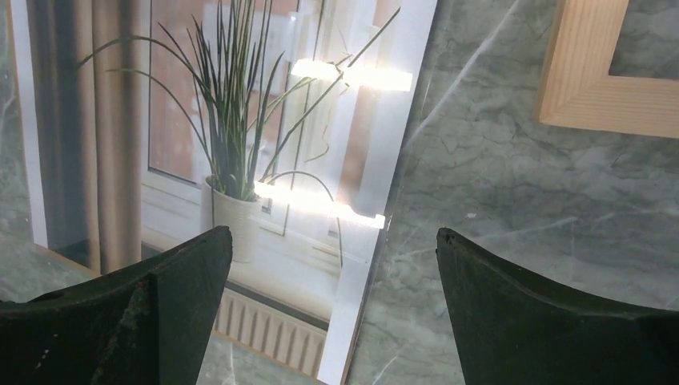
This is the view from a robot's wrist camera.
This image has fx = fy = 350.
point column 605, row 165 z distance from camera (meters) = 0.153
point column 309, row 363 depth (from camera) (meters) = 0.235
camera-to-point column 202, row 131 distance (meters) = 0.218
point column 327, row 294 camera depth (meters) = 0.216
